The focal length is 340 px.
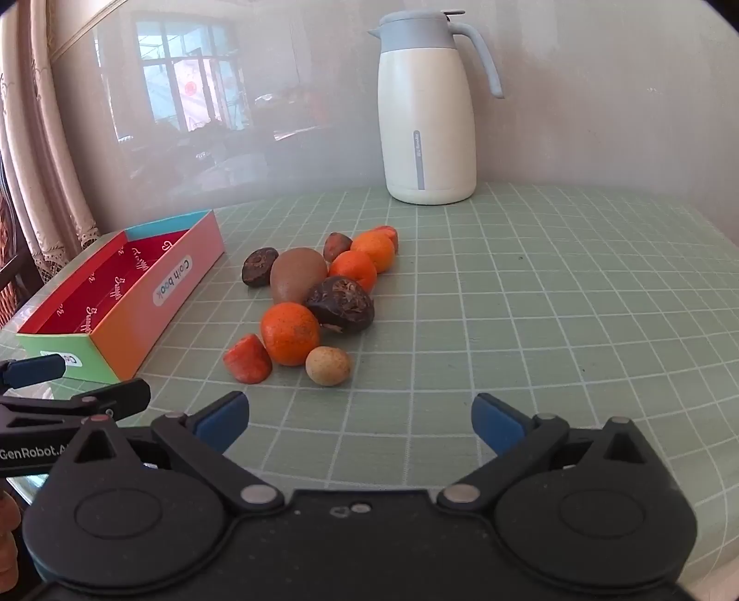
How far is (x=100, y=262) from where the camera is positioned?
0.358 m

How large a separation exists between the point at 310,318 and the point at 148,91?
0.654 meters

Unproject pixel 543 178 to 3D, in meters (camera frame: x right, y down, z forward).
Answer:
(0.304, -0.227, 0.488)

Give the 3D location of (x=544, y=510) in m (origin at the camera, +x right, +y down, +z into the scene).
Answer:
(0.031, 0.034, 0.046)

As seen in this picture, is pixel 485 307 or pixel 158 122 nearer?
pixel 485 307

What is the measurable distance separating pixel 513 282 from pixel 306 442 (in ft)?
0.697

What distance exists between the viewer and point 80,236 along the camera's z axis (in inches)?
24.48

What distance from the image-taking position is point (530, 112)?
428 mm

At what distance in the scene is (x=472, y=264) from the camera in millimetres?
308

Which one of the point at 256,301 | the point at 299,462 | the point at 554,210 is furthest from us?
the point at 554,210

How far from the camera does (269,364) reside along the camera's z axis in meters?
0.230

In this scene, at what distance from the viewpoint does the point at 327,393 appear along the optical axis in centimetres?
21.0

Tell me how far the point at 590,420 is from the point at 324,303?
185 millimetres

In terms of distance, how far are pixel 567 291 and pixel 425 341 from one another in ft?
0.451

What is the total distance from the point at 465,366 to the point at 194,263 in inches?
11.57

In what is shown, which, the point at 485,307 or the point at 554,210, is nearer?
the point at 485,307

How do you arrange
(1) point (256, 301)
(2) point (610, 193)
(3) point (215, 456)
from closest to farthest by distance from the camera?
(3) point (215, 456) < (1) point (256, 301) < (2) point (610, 193)

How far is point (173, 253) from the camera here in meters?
0.303

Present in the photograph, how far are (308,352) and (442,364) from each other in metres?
0.087

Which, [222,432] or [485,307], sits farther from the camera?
[485,307]

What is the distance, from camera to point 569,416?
166 millimetres

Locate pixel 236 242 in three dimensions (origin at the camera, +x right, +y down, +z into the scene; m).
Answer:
(-0.168, -0.096, 0.430)

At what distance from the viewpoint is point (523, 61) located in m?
0.380
